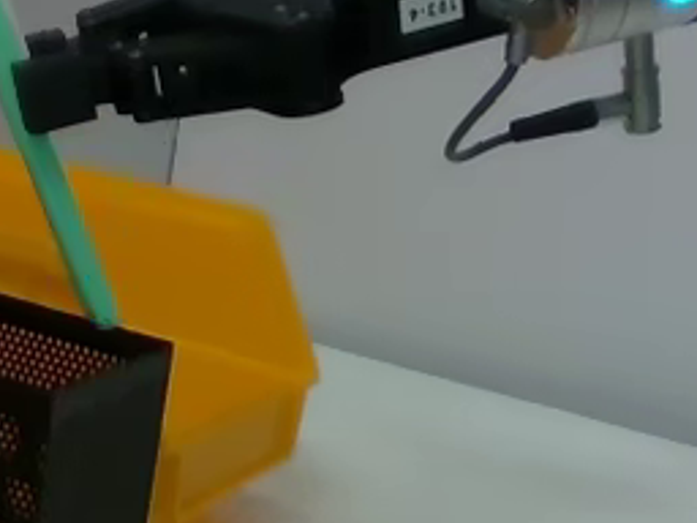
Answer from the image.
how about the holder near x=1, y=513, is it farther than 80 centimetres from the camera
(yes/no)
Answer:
no
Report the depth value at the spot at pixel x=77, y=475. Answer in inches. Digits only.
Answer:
17.3
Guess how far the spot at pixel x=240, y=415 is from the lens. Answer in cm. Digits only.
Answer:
59.6
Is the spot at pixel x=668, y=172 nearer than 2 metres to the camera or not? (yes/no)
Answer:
yes
